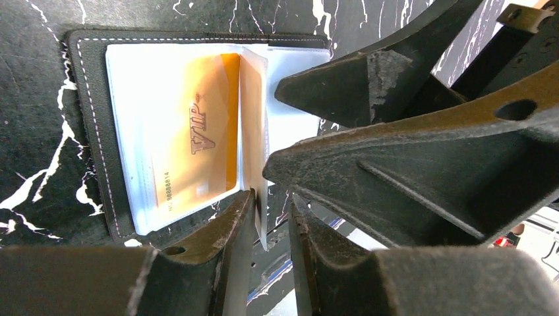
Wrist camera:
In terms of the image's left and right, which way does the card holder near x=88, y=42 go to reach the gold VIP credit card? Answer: Right
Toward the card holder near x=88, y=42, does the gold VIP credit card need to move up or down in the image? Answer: Up
